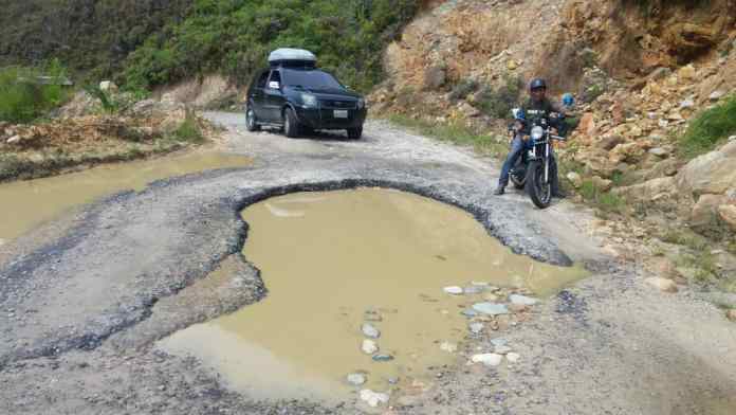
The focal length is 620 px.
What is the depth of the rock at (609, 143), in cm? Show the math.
Edges: (602, 148), (620, 136)
Physical span ≈ 36.4 cm
Span in the image = sqrt((620 - 602)^2 + (148 - 136)^2) = 22 px
Depth = focal length * physical span / span in the image = 620 * 36.4 / 22 = 1025.8 cm
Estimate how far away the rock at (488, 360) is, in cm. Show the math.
Edges: (470, 357), (502, 360)
Physical span ≈ 19.8 cm
Span in the image = sqrt((502 - 470)^2 + (360 - 357)^2) = 32 px
Depth = focal length * physical span / span in the image = 620 * 19.8 / 32 = 383.6 cm
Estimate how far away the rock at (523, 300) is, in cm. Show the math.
Edges: (508, 298), (537, 302)
Physical span ≈ 23.2 cm
Span in the image = sqrt((537 - 508)^2 + (302 - 298)^2) = 29 px
Depth = focal length * physical span / span in the image = 620 * 23.2 / 29 = 496.0 cm
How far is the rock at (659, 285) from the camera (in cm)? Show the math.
Edges: (644, 279), (677, 288)
Physical span ≈ 29.1 cm
Span in the image = sqrt((677 - 644)^2 + (288 - 279)^2) = 34 px
Depth = focal length * physical span / span in the image = 620 * 29.1 / 34 = 530.6 cm
